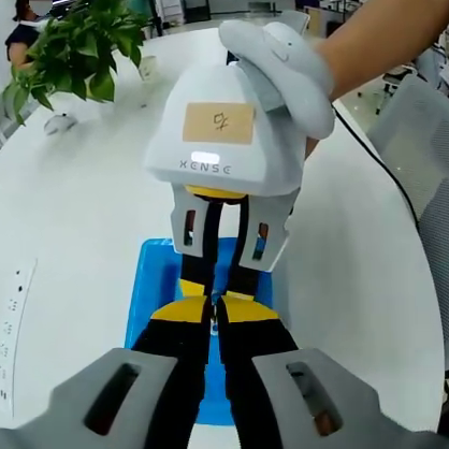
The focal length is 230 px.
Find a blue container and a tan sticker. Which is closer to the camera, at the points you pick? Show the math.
Blue container: pixel (157, 281), depth ~ 22.2 cm
Tan sticker: pixel (212, 122), depth ~ 7.7 cm
Depths: 7.7 < 22.2
Closer: tan sticker
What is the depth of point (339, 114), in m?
0.410
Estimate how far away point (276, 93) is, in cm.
7.4
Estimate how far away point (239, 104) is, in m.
0.076
